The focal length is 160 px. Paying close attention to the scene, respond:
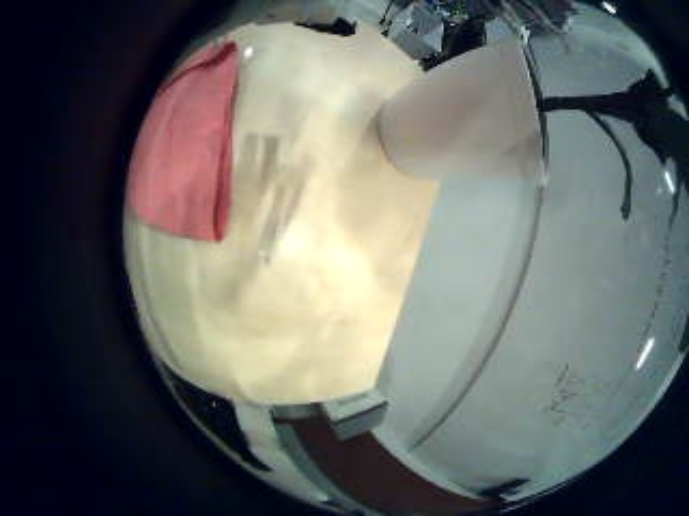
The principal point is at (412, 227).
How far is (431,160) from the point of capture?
189 millimetres

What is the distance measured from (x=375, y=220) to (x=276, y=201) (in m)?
0.144

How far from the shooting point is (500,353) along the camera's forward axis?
0.500m

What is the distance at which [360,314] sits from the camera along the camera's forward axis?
263 millimetres

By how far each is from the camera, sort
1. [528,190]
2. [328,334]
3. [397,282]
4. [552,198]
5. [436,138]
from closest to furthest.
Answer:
[436,138], [328,334], [397,282], [552,198], [528,190]

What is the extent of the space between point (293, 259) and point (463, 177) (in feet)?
0.819

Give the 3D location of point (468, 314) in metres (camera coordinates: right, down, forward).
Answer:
(0.243, 0.391, 0.642)

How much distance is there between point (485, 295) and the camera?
2.019 ft

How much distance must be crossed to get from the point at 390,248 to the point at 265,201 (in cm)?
20.3

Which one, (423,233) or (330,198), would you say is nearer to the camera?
(330,198)

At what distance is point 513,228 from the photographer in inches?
23.46

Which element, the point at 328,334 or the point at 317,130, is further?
the point at 328,334

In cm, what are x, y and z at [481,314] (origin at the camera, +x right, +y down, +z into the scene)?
(28.9, 37.6, 60.6)

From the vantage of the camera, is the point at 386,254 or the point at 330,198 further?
the point at 386,254

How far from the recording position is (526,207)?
0.574m

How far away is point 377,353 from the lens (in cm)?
30.7

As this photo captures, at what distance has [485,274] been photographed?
2.089ft

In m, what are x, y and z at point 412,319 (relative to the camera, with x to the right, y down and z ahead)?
(-0.007, 0.517, 0.830)

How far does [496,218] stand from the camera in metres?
0.652

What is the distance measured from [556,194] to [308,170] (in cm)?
76.4

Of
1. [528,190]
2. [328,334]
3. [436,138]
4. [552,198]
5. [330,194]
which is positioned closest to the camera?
[436,138]

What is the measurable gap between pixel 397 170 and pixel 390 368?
120.2 cm

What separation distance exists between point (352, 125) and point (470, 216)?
650mm
